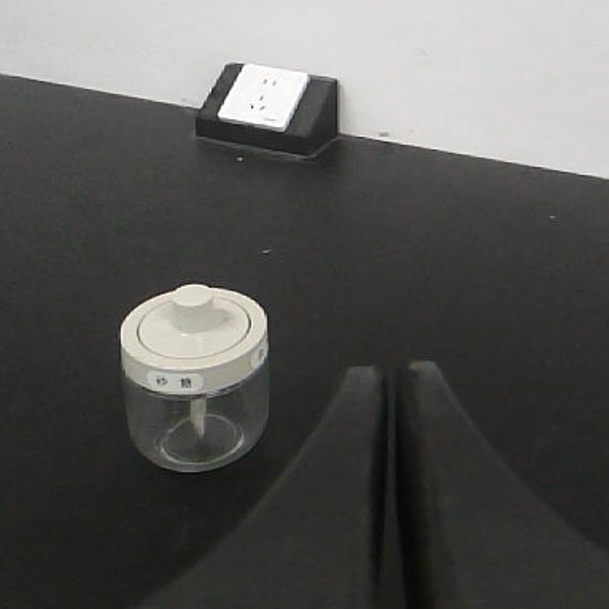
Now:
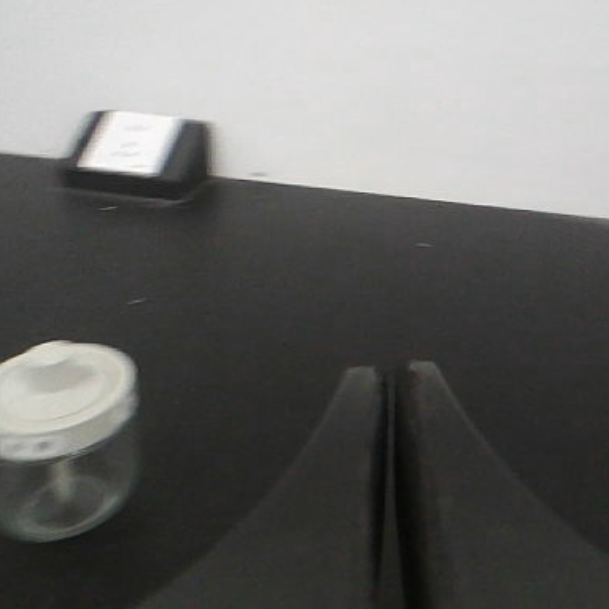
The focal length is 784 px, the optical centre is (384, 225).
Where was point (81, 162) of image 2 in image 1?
[213, 113]
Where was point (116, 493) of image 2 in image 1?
[247, 435]
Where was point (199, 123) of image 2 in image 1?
[325, 80]
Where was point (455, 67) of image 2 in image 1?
[595, 33]
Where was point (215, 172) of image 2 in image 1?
[343, 130]
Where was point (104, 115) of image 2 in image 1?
[239, 66]
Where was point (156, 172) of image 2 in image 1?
[284, 126]
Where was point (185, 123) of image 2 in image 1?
[311, 79]
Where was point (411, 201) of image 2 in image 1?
[535, 170]
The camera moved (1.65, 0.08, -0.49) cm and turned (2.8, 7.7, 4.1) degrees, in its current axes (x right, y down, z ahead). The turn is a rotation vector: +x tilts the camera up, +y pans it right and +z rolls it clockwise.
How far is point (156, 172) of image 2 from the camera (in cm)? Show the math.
In image 1: (284, 126)
Lens distortion: small
Without the rotation = (284, 126) rotated by (-2.8, -7.7, -4.1) degrees = (170, 174)
Disparity in x = 170 - 156 = 14 px
Pixels from centre = 170 - 384 = -214 px
Depth = (focal length * move right - pixels from centre * move ahead) / disparity = (784 * 1.65 - (-214) * (-0.49)) / 14 = (1293.6 - 104.86) / 14 = 1188.74 / 14 = 84.9 cm
